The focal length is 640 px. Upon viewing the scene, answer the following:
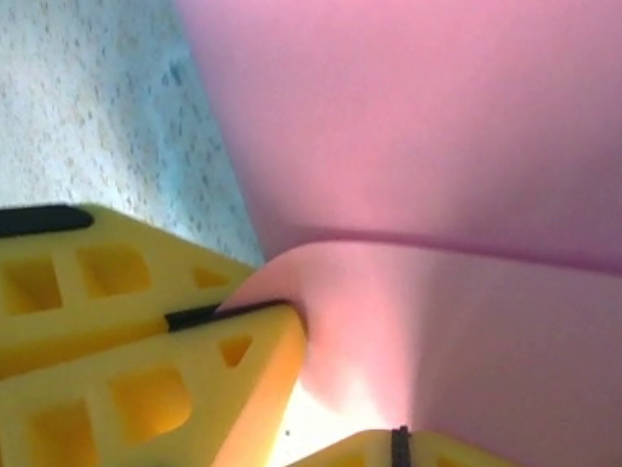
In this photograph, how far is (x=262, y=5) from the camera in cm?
9.4

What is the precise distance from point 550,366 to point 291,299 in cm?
5.0

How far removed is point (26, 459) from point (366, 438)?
42 mm

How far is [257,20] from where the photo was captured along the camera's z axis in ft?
0.317

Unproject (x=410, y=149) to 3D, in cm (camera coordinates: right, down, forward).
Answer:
(1.2, -1.0, 7.8)

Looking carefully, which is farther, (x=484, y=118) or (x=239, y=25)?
(x=239, y=25)

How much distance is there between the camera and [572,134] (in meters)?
0.058

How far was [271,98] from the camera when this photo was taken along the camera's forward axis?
0.101m

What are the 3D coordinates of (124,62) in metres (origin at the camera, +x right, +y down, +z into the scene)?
(-0.042, -0.039, 0.151)

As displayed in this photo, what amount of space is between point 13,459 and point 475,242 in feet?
0.204

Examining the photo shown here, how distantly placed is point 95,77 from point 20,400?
10.5 cm

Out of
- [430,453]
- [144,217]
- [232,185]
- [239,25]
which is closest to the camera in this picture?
[430,453]

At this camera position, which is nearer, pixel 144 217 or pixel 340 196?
pixel 340 196

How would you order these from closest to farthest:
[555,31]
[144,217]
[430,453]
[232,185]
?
[555,31]
[430,453]
[232,185]
[144,217]

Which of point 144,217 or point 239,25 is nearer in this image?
point 239,25

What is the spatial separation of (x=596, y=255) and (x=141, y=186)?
13.3 cm

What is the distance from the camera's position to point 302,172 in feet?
0.330

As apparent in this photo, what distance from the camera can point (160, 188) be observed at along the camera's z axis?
0.522 ft

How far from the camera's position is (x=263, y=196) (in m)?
0.114

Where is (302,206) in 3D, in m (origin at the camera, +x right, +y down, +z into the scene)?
(-0.001, -0.004, 0.104)

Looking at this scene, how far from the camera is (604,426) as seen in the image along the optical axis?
65 mm

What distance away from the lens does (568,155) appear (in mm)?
59
